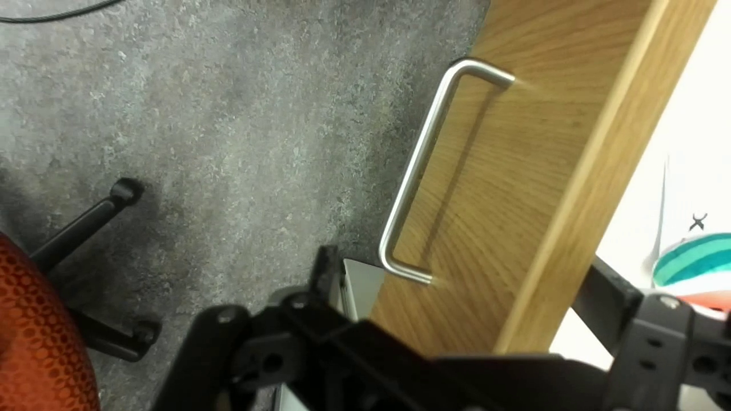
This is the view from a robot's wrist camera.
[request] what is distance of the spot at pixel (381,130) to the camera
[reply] Approx. 37.2 in
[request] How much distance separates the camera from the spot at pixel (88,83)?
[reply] Approx. 34.5 in
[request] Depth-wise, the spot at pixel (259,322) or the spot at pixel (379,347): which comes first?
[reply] The spot at pixel (379,347)
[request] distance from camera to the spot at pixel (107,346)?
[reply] Approx. 36.0 in
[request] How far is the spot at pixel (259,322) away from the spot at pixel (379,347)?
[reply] Approx. 1.6 in
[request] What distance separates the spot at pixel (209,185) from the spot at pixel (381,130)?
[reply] Approx. 16.1 in
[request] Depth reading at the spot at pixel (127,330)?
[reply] Approx. 39.8 in
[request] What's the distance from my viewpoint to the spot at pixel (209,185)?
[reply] Approx. 37.3 in
